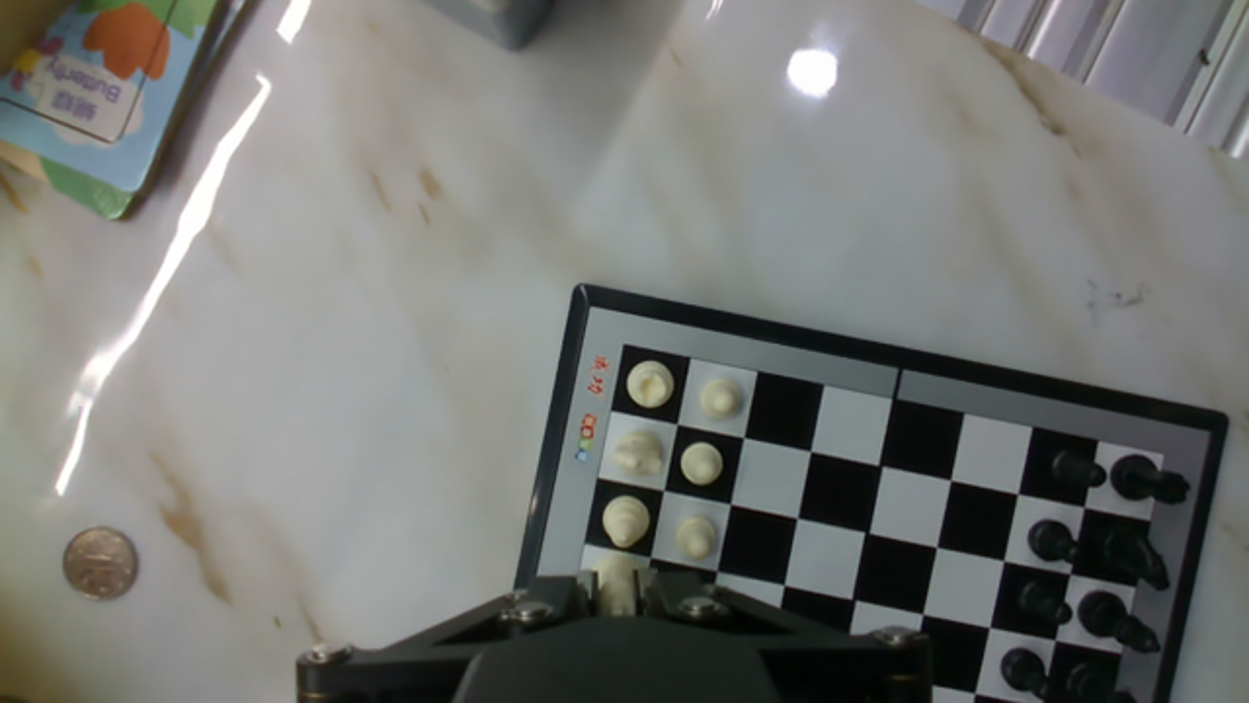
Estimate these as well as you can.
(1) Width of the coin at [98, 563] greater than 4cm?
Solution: no
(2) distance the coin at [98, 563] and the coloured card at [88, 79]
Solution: 16.2cm
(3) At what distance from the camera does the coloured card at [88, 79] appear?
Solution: 28.8cm
